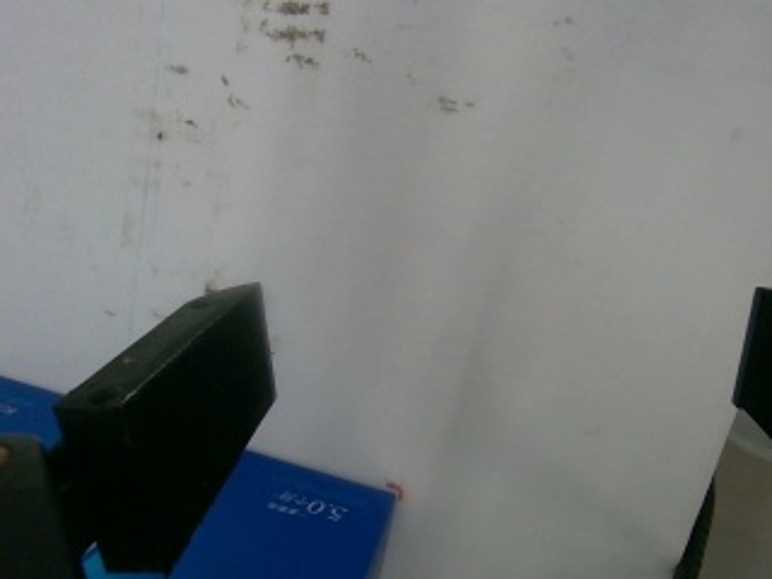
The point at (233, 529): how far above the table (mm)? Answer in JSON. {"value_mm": 52}
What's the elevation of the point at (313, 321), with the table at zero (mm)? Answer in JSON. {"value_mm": 0}
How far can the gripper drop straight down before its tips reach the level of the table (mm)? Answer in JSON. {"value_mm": 128}
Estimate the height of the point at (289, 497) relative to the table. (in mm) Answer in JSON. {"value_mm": 26}
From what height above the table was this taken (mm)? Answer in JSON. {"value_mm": 239}
